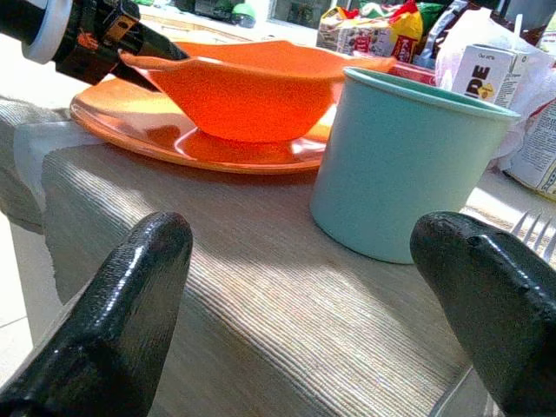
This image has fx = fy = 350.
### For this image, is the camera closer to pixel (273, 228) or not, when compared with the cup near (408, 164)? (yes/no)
No.

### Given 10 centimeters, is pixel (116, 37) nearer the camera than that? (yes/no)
No.

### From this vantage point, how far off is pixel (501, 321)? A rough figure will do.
In camera coordinates, pixel (501, 321) has a depth of 7 centimeters.

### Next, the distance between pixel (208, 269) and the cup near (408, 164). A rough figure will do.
The Euclidean distance from pixel (208, 269) to the cup near (408, 164) measures 9 centimeters.

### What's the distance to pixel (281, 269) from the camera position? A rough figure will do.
Along the camera's viewing axis, pixel (281, 269) is 15 centimeters out.

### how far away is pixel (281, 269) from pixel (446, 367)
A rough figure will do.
The Euclidean distance from pixel (446, 367) to pixel (281, 269) measures 7 centimeters.

